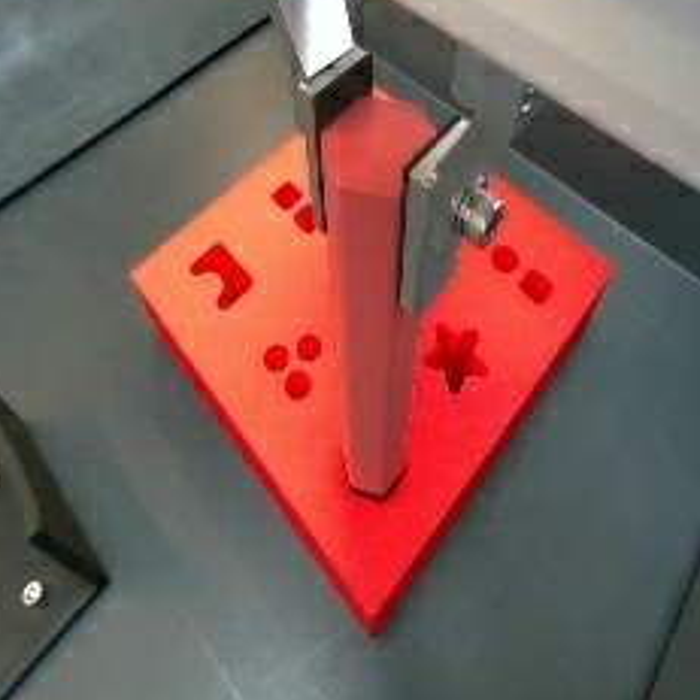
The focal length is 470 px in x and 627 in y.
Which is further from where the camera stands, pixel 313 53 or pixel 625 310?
pixel 625 310

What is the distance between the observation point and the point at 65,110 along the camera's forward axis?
0.434 metres

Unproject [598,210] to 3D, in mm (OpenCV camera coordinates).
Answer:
(211, -89, 395)

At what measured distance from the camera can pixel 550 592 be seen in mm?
271

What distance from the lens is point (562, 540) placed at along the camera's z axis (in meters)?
0.283

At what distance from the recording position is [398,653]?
0.260 metres

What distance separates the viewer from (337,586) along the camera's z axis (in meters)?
0.267

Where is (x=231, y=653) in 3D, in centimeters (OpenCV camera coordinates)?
(-6.6, 12.6, 26.3)

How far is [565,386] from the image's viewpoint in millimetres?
326

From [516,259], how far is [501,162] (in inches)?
5.47

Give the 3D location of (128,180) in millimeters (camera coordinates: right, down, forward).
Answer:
(-200, -115, 426)

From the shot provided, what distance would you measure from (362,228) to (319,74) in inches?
1.33

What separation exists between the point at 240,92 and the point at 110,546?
1.130 feet

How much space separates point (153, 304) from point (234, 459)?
92 mm

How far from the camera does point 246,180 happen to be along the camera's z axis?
35.1 centimetres

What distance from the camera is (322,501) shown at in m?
0.247

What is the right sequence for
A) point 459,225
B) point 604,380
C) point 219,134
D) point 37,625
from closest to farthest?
1. point 459,225
2. point 37,625
3. point 604,380
4. point 219,134

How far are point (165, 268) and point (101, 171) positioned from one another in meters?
0.175

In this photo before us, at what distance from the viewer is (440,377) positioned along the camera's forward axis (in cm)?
27.6

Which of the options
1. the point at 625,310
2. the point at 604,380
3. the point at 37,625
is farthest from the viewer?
the point at 625,310

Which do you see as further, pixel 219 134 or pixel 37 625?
pixel 219 134

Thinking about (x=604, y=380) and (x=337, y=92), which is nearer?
(x=337, y=92)

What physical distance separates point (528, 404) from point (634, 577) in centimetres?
9.5
